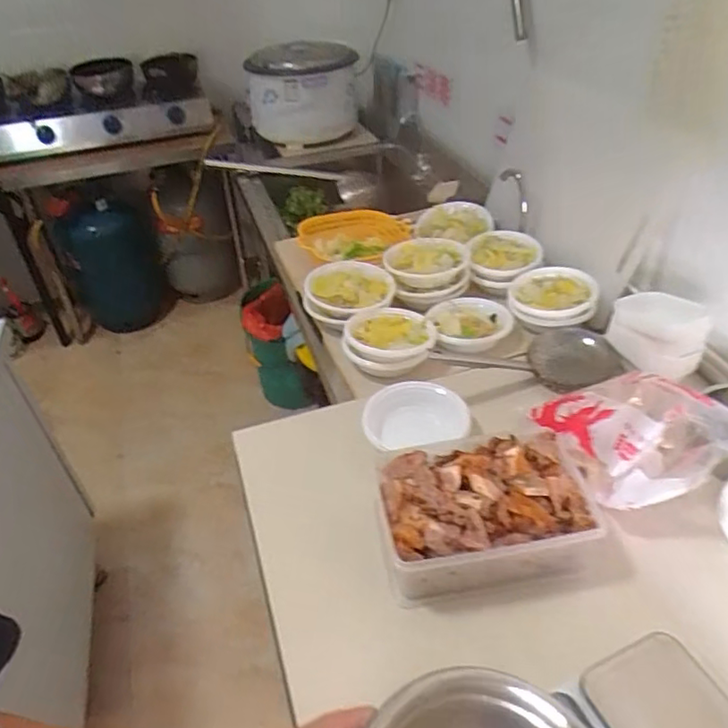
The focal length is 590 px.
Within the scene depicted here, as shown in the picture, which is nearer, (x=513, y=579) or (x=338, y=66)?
(x=513, y=579)

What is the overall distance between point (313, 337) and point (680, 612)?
0.75 meters

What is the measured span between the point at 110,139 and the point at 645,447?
6.214 ft

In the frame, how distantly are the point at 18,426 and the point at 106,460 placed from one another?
0.60m

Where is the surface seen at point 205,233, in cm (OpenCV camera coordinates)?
(-60.5, -49.6, 225.8)

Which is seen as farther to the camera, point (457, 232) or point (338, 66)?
point (338, 66)

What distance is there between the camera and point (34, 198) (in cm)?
193.4

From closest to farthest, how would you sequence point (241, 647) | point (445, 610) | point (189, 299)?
1. point (445, 610)
2. point (241, 647)
3. point (189, 299)

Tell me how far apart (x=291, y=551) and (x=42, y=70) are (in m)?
1.87

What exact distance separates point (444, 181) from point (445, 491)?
1111mm

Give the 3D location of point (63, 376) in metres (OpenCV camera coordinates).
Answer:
(-1.088, 0.047, 2.140)

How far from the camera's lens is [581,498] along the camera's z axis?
0.70 metres

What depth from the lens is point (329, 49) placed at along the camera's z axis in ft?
5.75

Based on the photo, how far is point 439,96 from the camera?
174.6 cm

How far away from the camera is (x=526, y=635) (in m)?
0.70

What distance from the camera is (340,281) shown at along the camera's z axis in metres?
1.13

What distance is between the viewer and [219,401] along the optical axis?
210.6 cm

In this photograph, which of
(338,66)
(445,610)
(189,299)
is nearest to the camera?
(445,610)

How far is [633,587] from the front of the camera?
70.6 centimetres

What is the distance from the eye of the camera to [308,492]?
32.78 inches

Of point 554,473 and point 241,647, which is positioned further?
point 241,647

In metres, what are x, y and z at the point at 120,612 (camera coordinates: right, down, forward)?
(-0.642, 0.654, 1.561)

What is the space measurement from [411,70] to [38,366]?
166.4cm
